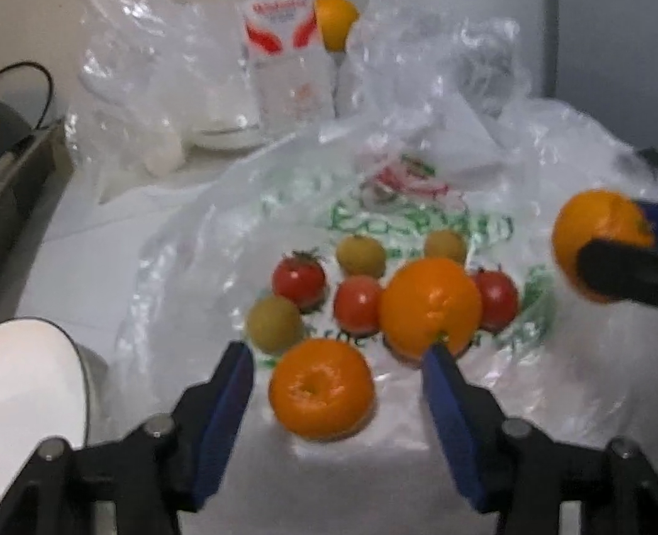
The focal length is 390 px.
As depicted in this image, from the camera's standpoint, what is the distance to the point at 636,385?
0.428 ft

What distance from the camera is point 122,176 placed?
359mm

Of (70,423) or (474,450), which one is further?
(70,423)

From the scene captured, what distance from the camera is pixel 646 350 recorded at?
140 millimetres

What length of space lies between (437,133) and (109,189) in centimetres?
33.7

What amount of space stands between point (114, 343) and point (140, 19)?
0.766 ft

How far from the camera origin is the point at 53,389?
164 mm

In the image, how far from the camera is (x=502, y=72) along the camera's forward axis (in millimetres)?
238

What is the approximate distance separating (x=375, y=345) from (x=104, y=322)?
0.561ft

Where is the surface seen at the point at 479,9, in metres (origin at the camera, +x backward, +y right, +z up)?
(-0.594, 0.296, 0.506)

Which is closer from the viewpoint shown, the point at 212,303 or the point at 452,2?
the point at 212,303

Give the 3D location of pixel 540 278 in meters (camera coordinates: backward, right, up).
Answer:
(-0.183, 0.112, -0.006)

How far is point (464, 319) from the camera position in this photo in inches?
5.82

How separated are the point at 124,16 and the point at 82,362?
0.249 metres

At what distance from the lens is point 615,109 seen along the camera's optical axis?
1.412 ft

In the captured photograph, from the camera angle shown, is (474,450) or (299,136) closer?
(474,450)

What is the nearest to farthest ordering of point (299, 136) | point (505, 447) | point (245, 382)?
point (505, 447), point (245, 382), point (299, 136)

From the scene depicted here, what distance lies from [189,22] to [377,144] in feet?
0.639

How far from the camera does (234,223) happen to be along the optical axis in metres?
0.198

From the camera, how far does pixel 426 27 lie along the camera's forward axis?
0.743 feet

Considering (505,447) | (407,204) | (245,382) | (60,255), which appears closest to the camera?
(505,447)

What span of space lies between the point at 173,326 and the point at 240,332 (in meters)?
0.049

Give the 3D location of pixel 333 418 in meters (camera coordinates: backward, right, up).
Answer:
(-0.129, 0.002, -0.053)
